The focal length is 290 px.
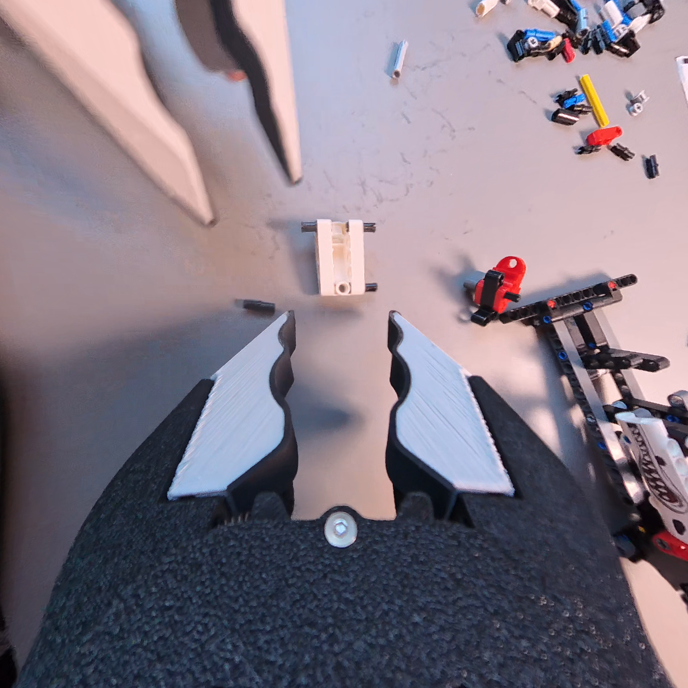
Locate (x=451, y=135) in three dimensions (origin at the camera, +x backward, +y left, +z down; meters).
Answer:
(-0.188, -0.070, -0.136)

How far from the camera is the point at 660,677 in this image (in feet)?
0.132

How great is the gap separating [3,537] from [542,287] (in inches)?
12.25

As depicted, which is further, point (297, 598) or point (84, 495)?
point (84, 495)

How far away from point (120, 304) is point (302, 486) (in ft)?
0.425

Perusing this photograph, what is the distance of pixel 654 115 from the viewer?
224mm

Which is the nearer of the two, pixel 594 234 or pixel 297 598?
pixel 297 598

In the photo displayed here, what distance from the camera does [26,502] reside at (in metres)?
0.128

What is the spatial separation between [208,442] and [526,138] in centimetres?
26.3

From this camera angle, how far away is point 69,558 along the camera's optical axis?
0.170ft

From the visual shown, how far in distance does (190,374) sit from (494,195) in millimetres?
215

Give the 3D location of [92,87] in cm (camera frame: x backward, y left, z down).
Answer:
(-7.9, 6.9, -7.0)

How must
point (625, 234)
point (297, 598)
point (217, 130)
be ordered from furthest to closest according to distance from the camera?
point (625, 234), point (217, 130), point (297, 598)

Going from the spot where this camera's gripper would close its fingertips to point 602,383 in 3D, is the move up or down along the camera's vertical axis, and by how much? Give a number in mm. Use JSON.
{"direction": "down", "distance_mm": 41}

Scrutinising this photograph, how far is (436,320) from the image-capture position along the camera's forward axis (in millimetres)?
175

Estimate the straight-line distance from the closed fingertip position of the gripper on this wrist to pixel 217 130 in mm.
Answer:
125

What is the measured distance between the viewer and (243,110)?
6.41 inches

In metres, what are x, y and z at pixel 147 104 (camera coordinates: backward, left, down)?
(-0.085, 0.058, -0.071)

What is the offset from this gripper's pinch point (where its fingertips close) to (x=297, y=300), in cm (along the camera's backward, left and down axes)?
(-0.7, 2.6, -1.0)

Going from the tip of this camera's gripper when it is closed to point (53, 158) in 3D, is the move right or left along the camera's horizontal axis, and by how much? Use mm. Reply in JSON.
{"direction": "left", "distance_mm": 143}

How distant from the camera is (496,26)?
20.3 cm

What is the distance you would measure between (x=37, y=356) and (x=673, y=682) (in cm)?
40.8

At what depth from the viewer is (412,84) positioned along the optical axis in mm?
186

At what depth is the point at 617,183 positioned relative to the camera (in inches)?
8.31

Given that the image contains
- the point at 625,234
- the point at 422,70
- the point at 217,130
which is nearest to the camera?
the point at 217,130

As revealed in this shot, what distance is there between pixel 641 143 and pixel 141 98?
0.326 metres

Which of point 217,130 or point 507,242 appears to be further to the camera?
point 507,242
